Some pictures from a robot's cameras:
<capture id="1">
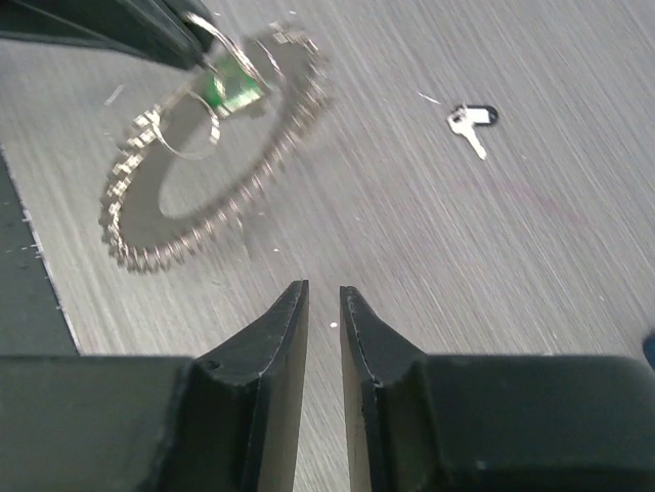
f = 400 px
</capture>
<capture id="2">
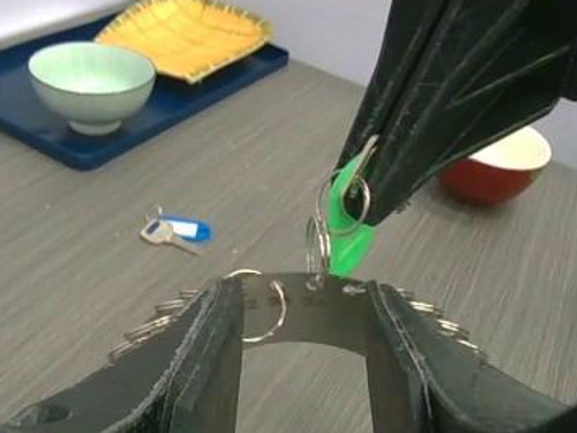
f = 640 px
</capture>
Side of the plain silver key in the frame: left.
